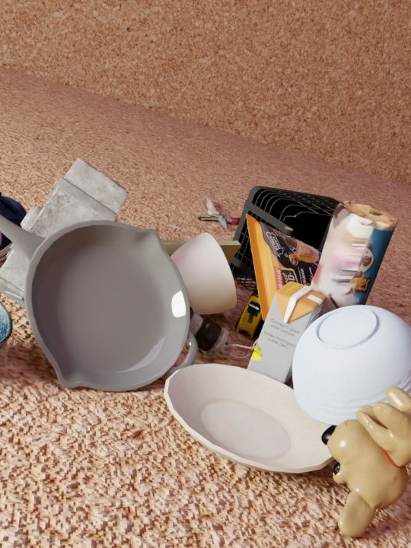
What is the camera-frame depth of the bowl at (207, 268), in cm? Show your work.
Edge pixels: (192, 238), (221, 313)
True span across the line of sight ≈ 11.2 cm
Span in pixels = √((221 − 192)² + (313 − 238)²) = 80 px
Focal length ≈ 700 px
Depth = focal length × true span / span in pixels = 700 × 11.2 / 80 = 98.0 cm
